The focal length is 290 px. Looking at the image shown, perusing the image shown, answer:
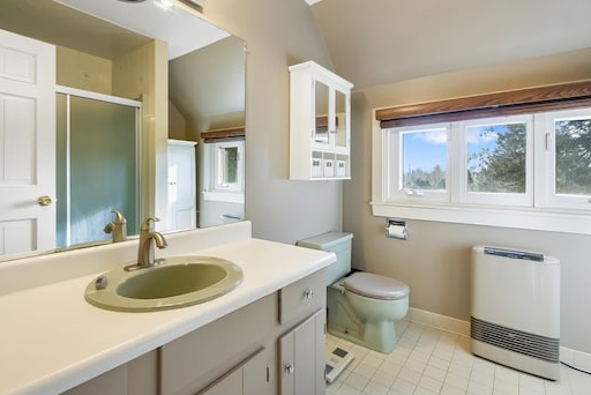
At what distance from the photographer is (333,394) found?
165 cm

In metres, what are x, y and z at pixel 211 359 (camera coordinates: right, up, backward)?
(-0.24, -0.45, -0.86)

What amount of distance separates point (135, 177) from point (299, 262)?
76 centimetres

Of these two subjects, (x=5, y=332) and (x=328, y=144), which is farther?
(x=328, y=144)

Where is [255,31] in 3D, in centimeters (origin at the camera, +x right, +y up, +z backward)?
(-23, 96, -165)

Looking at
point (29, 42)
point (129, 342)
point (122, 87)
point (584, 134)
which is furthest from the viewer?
point (584, 134)

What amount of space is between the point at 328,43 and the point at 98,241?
206 cm

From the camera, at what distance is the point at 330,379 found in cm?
175

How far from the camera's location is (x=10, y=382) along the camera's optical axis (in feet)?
1.66

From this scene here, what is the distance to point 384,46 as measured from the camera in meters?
2.11

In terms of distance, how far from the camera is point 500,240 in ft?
6.71

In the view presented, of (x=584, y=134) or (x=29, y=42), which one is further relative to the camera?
(x=584, y=134)

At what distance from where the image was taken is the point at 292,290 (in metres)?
1.15

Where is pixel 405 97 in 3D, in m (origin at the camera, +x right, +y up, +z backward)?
(0.86, 0.79, -2.28)

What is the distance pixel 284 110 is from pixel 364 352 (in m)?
1.69

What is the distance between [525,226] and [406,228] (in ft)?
2.45

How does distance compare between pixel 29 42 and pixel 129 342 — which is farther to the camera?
pixel 29 42

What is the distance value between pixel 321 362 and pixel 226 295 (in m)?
0.73

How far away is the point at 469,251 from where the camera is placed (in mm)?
2152

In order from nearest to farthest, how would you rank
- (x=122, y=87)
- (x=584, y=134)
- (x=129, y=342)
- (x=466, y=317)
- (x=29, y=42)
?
(x=129, y=342) → (x=29, y=42) → (x=122, y=87) → (x=584, y=134) → (x=466, y=317)

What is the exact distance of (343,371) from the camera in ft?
6.03

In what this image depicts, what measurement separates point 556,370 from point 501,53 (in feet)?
6.31

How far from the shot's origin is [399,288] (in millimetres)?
1998
